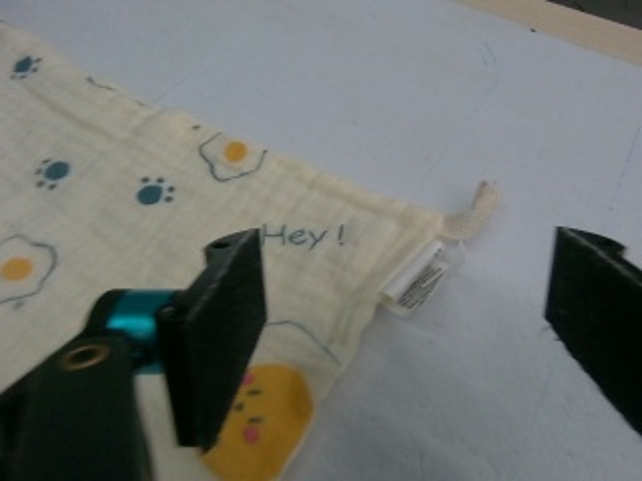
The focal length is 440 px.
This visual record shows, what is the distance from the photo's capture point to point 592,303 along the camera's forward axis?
0.270 ft

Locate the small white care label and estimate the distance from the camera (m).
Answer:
(420, 279), 0.155 m

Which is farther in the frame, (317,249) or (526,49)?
(526,49)

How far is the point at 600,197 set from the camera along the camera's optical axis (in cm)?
16.9

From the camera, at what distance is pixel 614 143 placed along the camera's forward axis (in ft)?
0.607

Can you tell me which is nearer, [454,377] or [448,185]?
[454,377]

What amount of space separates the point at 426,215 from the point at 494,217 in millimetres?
27

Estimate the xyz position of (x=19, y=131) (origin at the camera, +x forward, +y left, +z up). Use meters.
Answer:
(0.209, 0.136, 0.049)

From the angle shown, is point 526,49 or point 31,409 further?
point 526,49

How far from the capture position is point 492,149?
0.187 meters

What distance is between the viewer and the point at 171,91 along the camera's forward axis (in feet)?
0.718

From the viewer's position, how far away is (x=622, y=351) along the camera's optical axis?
74mm

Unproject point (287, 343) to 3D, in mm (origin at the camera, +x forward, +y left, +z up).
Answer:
(145, 11, -34)

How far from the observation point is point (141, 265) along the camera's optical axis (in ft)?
0.543

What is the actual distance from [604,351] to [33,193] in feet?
0.678

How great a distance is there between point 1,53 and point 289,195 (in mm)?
185

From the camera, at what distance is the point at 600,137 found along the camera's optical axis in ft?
0.615

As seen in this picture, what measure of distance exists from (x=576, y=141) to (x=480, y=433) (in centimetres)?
13.8
